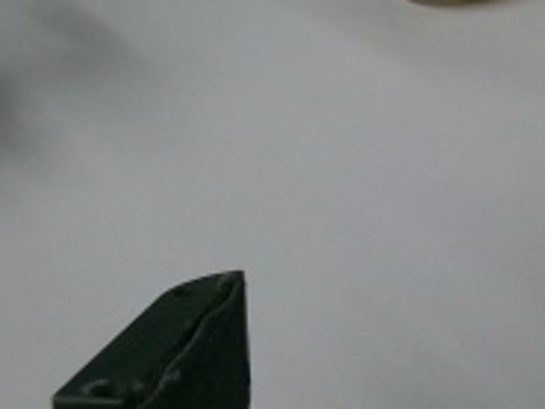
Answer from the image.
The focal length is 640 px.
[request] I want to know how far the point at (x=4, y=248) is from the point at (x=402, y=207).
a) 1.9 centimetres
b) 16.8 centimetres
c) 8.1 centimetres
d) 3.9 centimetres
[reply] b) 16.8 centimetres
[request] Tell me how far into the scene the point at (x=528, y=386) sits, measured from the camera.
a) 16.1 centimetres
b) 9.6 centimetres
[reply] a) 16.1 centimetres
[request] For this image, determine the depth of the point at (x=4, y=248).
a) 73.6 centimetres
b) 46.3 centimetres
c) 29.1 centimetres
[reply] c) 29.1 centimetres
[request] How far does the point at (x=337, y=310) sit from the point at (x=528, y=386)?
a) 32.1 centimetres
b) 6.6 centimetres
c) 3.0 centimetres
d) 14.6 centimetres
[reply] b) 6.6 centimetres
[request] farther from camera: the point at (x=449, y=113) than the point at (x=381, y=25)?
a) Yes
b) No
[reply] b) No
